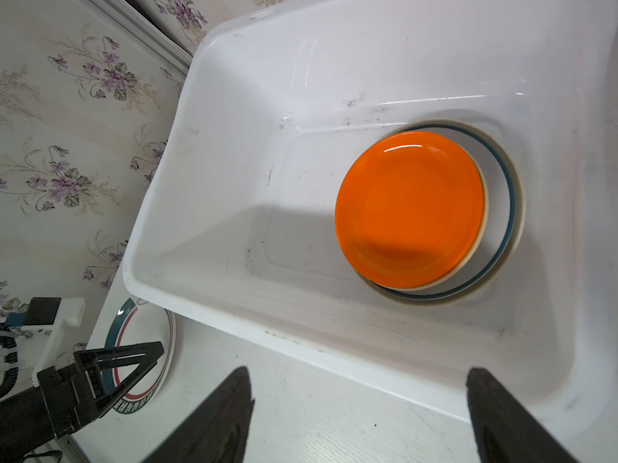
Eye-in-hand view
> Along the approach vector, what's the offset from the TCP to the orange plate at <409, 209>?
Estimated 20.6 centimetres.
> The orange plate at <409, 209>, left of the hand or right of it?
The answer is right.
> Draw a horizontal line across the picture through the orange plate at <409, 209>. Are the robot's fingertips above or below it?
In the picture, the robot's fingertips are below the orange plate at <409, 209>.
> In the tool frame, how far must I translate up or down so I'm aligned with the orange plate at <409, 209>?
It's 3.7 centimetres down in the gripper's frame.
